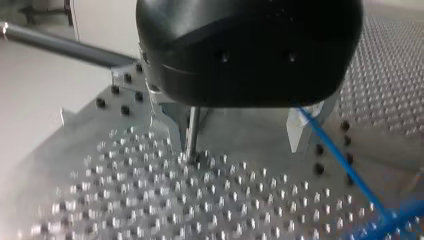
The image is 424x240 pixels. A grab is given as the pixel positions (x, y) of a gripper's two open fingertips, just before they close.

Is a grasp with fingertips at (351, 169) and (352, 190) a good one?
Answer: No

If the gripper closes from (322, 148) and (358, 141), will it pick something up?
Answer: No

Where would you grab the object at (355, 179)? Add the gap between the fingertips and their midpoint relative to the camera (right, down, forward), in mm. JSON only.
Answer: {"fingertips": [[335, 177], [358, 169]], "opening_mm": 32, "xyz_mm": [131, 44, 303]}

